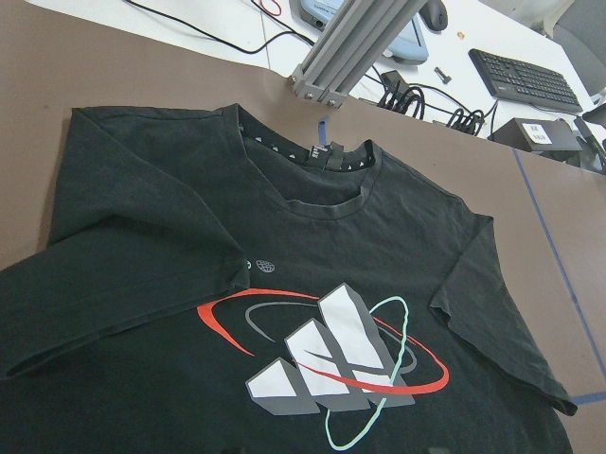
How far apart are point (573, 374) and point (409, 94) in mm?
505

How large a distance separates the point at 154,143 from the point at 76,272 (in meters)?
0.14

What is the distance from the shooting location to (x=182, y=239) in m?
0.35

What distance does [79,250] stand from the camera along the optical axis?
0.31m

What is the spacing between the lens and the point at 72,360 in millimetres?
291

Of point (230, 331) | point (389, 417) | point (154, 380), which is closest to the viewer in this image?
point (154, 380)

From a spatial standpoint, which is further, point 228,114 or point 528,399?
point 528,399

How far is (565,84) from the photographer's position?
4.232 ft

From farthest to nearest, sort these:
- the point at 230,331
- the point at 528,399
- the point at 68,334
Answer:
the point at 528,399, the point at 230,331, the point at 68,334

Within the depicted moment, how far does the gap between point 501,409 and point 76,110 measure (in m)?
0.50

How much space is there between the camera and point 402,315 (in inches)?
17.86

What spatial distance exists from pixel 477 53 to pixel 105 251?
1.05 m

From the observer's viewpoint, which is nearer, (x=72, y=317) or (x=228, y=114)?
(x=72, y=317)

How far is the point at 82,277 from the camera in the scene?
0.988 ft

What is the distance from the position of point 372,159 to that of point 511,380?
0.958ft

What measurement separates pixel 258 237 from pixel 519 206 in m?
0.46

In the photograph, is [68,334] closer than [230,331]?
Yes

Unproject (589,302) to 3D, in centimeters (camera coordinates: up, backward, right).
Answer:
(-10.7, -64.6, 42.1)

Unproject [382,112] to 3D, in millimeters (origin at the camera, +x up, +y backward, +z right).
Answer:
(161, -603, 108)

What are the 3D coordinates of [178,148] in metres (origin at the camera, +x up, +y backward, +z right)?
(0.076, -0.409, -0.116)

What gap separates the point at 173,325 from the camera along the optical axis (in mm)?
335

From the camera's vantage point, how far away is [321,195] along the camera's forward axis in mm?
468

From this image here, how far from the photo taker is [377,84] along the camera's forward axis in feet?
2.67
